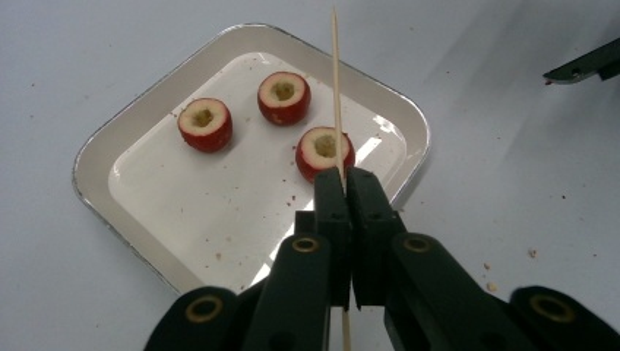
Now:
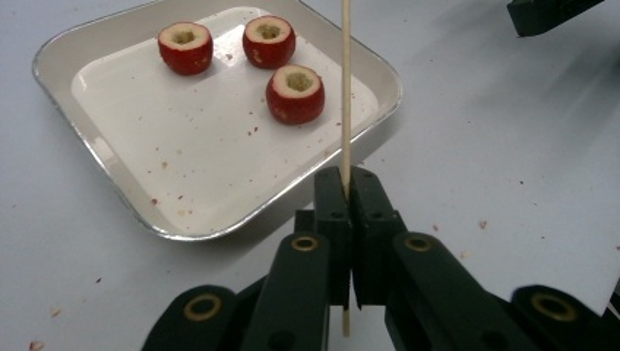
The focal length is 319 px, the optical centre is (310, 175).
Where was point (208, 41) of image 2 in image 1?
[227, 117]
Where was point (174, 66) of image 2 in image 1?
[200, 148]
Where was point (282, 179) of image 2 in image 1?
hidden
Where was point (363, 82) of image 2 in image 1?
[385, 118]
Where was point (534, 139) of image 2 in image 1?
[568, 143]
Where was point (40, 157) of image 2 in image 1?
[103, 270]
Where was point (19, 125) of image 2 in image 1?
[75, 240]
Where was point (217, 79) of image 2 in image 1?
[242, 149]
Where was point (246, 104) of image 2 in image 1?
[277, 171]
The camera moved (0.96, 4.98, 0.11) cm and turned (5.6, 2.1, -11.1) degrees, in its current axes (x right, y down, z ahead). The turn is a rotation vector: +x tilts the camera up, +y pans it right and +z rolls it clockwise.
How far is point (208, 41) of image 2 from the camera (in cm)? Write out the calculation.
In image 1: (227, 117)
Lens distortion: small
With the camera's turn undone = (227, 117) rotated by (-5.6, -2.1, 11.1) degrees = (226, 132)
Shift in y = 132 - 41 = 91 px
Pixels from centre = 132 - 175 = -43 px
Depth = (focal length * move down - pixels from centre * move ahead) / shift = (319 * 4.98 - (-43) * 0.11) / 91 = (1588.62 - (-4.73)) / 91 = 1593.35 / 91 = 17.5 cm
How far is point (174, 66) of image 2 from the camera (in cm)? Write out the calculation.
In image 1: (200, 148)
Lens distortion: small
With the camera's turn undone = (200, 148) rotated by (-5.6, -2.1, 11.1) degrees = (192, 157)
Shift in y = 157 - 66 = 91 px
Pixels from centre = 157 - 175 = -18 px
Depth = (focal length * move down - pixels from centre * move ahead) / shift = (319 * 4.98 - (-18) * 0.11) / 91 = (1588.62 - (-1.98)) / 91 = 1590.6 / 91 = 17.5 cm
